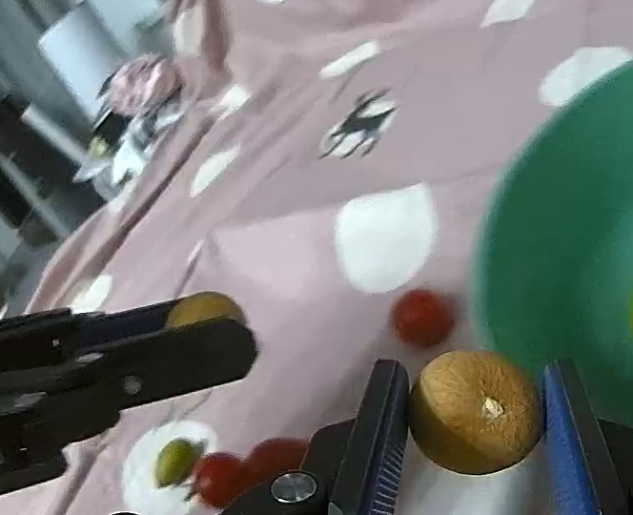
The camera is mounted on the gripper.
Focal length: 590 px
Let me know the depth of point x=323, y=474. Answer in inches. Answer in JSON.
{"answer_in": 3.5}
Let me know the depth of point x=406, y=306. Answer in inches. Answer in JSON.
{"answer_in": 10.9}
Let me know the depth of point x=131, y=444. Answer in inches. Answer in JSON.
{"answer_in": 13.6}
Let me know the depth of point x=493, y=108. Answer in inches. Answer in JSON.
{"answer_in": 15.6}
